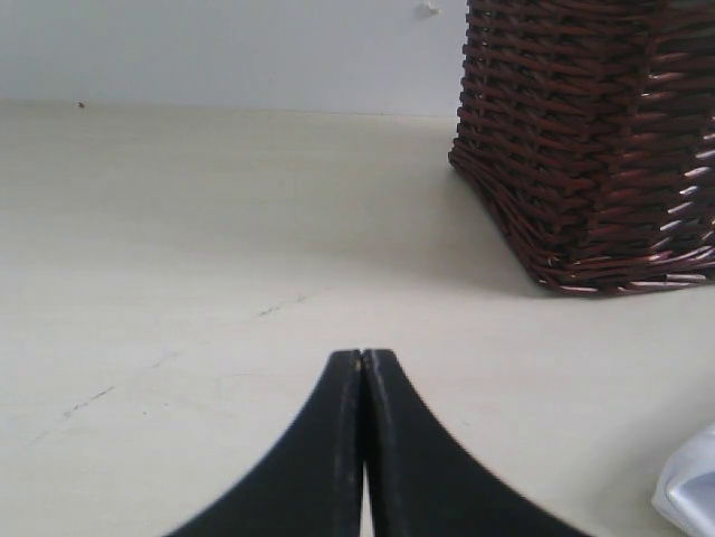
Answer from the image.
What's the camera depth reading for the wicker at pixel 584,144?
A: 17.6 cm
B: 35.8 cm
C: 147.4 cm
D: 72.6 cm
B
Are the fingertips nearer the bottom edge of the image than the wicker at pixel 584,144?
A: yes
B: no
A
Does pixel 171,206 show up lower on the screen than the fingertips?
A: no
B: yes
A
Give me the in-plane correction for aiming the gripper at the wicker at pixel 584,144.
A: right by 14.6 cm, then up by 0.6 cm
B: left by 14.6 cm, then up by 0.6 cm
A
